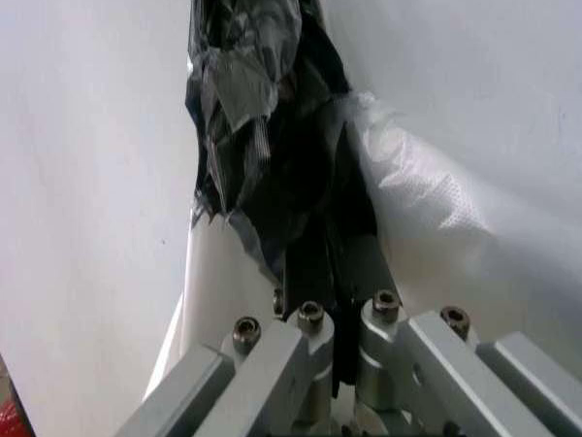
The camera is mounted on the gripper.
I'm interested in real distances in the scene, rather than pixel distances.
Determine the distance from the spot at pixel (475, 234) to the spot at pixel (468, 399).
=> That's roughly 1.8 in.
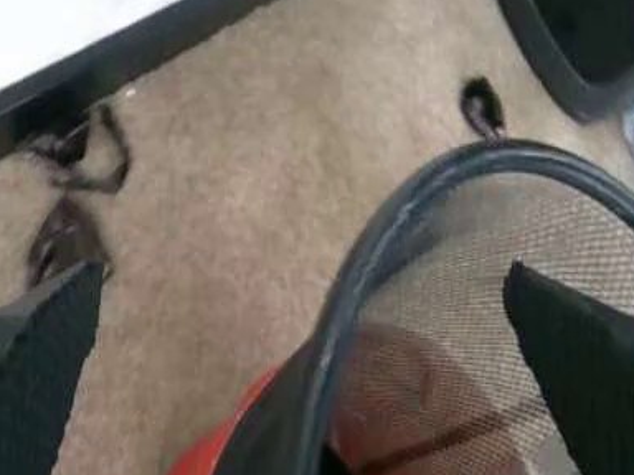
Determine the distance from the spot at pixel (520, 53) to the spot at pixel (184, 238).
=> That's roughly 20.0 in.
